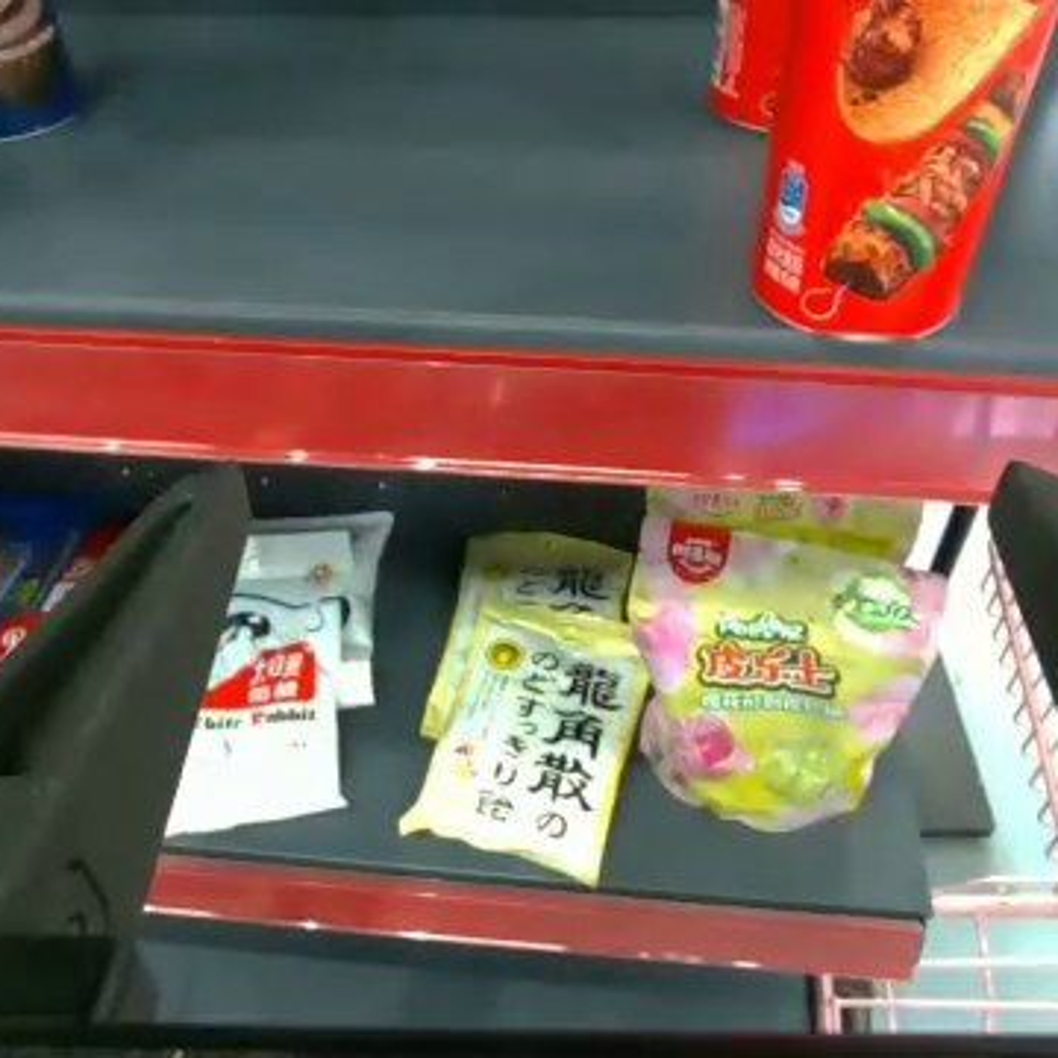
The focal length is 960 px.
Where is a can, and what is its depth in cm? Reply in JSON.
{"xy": [912, 72], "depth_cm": 23.6}
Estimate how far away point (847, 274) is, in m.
0.28
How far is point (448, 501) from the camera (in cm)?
77.8
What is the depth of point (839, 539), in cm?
56.5
